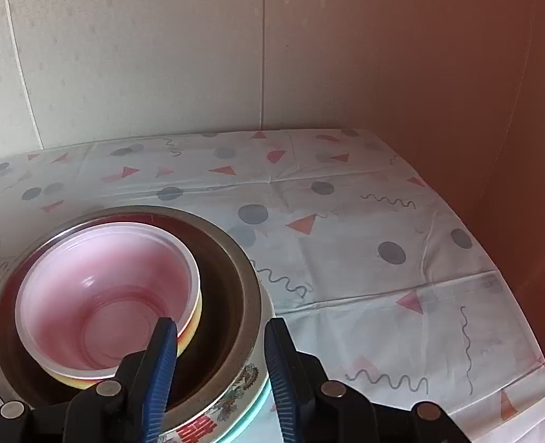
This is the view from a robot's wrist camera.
Q: What's the distance to the spot at pixel (x=464, y=113) from the camera position (centimetres)?
A: 66.3 cm
Q: Is the spot at pixel (x=19, y=205) nearer the camera than the spot at pixel (x=242, y=404), or is it the reverse?
A: the spot at pixel (x=242, y=404)
Q: Ranking the spot at pixel (x=53, y=415) and the spot at pixel (x=453, y=112) by distance from the camera, which comes out farther?
A: the spot at pixel (x=453, y=112)
Q: Determine whether the spot at pixel (x=467, y=149) is positioned farther from the camera than the spot at pixel (x=372, y=158).
A: yep
Q: Measure how far the spot at pixel (x=242, y=404) and the spot at pixel (x=372, y=158) are from each other. Give it in centimetres.
A: 39.4 cm
Q: Estimate how far the spot at pixel (x=453, y=112) lies from the spot at pixel (x=53, y=415) in the physical scene. Give it in centimetres.
A: 82.9 cm
